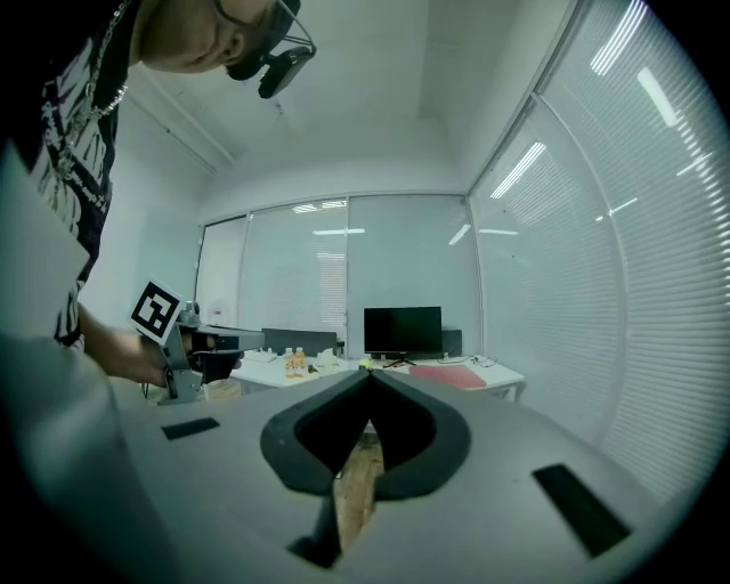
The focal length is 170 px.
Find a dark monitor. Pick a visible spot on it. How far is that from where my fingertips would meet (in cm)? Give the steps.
Where the fingertips would meet: at (356, 370), depth: about 10.7 cm
Dark monitor: at (403, 332), depth: about 131.9 cm
Ahead = object depth - fingertip depth = 131.9 - 10.7 = 121.2 cm
Right of the fingertips: about 28.8 cm
Down from the fingertips: about 29.0 cm
Total distance = sqrt(ahead^2 + right^2 + down^2) = sqrt(121.2^2 + 28.8^2 + 29.0^2) = 127.9 cm
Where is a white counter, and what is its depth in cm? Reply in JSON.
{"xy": [507, 380], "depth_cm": 81.1}
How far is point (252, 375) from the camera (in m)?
1.02
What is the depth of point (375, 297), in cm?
155.3
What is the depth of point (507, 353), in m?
1.04
